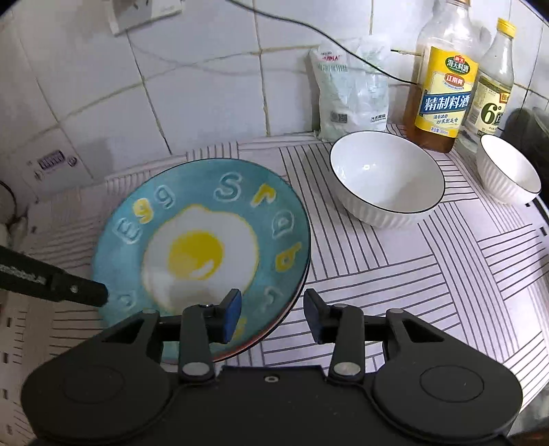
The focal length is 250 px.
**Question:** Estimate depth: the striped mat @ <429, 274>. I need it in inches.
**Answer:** 8.3 inches

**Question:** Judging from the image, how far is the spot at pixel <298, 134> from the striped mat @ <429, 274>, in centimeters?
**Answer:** 25.9 centimeters

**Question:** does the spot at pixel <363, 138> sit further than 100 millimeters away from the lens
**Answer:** Yes

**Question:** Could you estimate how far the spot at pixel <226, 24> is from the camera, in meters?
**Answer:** 0.219 meters

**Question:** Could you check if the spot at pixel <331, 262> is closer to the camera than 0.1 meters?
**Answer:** No

